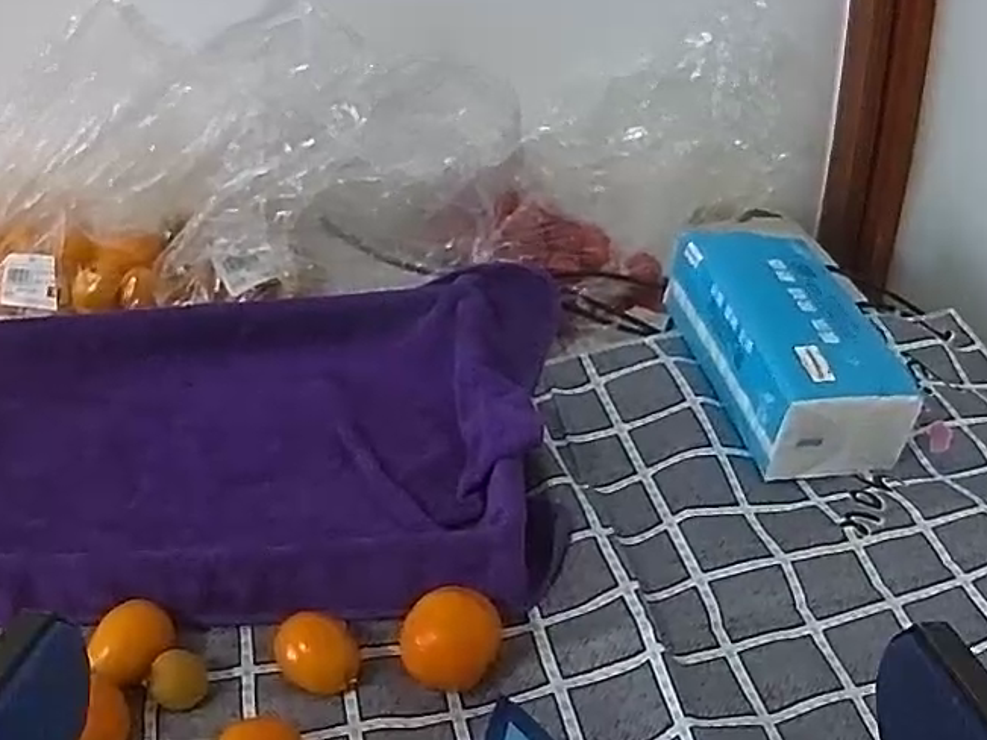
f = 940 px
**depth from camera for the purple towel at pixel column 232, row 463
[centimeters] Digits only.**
47.1

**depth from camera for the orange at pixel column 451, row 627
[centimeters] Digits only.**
35.2

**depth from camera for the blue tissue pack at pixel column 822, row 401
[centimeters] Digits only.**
42.6

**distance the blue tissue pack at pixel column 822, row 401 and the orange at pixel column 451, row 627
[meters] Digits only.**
0.207

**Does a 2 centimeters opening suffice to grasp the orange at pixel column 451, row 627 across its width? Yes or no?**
no

